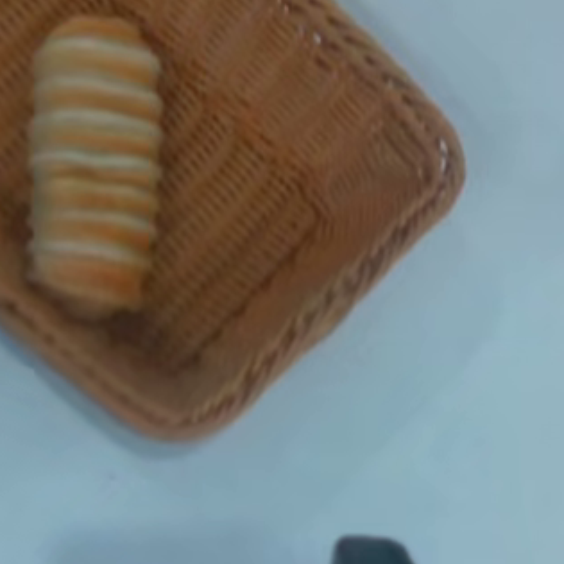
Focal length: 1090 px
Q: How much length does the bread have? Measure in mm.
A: Looks like 144 mm.
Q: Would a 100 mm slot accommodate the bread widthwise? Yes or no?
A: yes
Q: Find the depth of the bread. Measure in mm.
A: The bread sits about 505 mm away.
